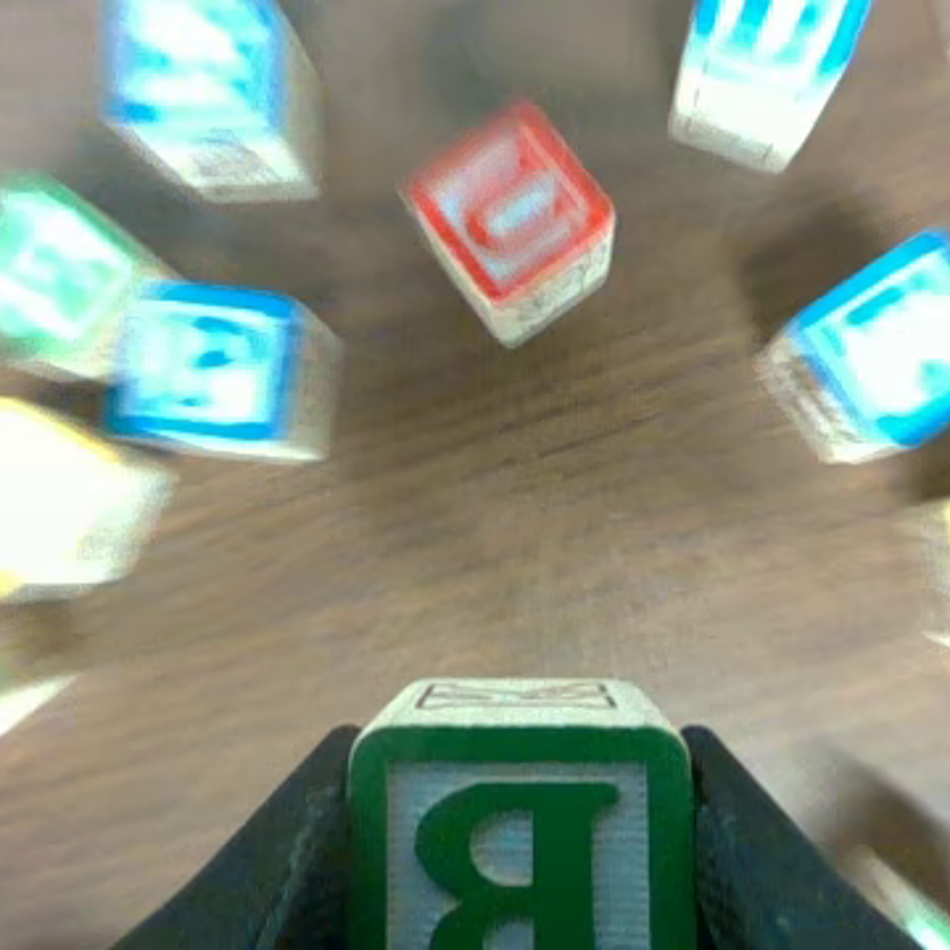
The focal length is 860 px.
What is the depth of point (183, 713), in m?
0.184
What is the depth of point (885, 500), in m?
0.175
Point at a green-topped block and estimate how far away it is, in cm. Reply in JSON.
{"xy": [38, 267], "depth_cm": 16.2}
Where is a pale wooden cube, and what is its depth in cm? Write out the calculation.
Position in the image: (766, 62)
Opposite edges: (683, 48), (833, 91)
Size in pixels = sqrt((833 - 683)^2 + (91 - 48)^2) = 156 px
Real size ≈ 2.9 cm
Distance from the camera = focal length * real size / size in pixels = 860 * 2.9 / 156 = 16.0 cm
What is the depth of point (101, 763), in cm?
18.4
